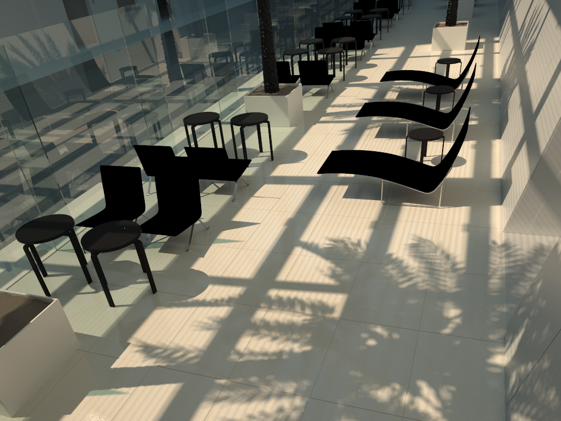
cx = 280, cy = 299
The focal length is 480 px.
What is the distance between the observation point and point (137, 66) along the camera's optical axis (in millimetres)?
7831

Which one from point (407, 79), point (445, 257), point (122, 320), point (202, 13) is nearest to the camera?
point (122, 320)

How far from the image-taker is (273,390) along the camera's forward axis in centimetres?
441

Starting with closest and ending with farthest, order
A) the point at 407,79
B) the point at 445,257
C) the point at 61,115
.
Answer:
the point at 445,257, the point at 61,115, the point at 407,79

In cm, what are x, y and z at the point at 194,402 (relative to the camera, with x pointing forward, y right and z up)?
(437, -79, -94)

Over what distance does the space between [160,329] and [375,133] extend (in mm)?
6503

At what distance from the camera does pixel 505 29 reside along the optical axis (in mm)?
14223

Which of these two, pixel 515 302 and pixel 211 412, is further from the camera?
pixel 515 302

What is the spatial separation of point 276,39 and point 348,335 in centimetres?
1022

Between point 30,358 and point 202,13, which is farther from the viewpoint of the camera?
point 202,13

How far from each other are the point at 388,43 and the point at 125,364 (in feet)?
52.9

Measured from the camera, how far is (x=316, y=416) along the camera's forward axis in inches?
162

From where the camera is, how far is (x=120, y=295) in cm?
585

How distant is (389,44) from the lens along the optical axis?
1651 centimetres

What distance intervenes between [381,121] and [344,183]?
313 cm

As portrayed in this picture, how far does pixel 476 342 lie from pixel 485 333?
7.4 inches

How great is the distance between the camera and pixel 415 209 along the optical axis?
6908mm

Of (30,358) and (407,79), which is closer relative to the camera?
(30,358)

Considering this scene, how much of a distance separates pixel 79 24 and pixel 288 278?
15.6 ft

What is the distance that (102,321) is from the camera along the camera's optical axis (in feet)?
17.9

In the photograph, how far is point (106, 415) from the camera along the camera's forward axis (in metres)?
4.34

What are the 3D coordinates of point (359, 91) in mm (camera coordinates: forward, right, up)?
(12123, 2009, 5280)

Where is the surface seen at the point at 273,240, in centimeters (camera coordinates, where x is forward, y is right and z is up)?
(657, -9, 81)
